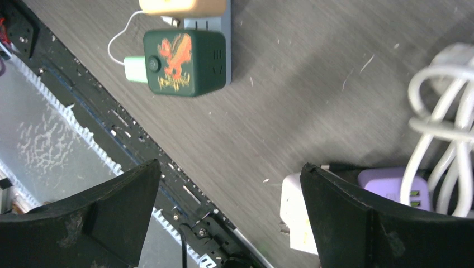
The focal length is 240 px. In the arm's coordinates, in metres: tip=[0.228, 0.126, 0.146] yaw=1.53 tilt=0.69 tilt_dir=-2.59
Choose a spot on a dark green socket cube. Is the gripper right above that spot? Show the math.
Dark green socket cube: at (185, 52)
Going straight down, the gripper lands at: (282, 117)
Offset right in the image ≈ -0.064 m
Offset up in the image ≈ 0.067 m
Image right, in the arm's axes = (cos(yaw), sin(yaw)) = (cos(1.53), sin(1.53)) = (0.041, 0.999)
Image up, in the arm's axes = (-sin(yaw), cos(yaw)) = (-0.999, 0.041)
Move = offset right × image right + offset up × image up = -0.064 × (0.041, 0.999) + 0.067 × (-0.999, 0.041) = (-0.070, -0.061) m
Target = tip + move = (0.228, 0.126) + (-0.070, -0.061) = (0.158, 0.065) m
Distance to move = √((-0.070)² + (-0.061)²) = 0.093 m
Lined up (within 0.02 m)? 0.093 ≥ 0.02, so no
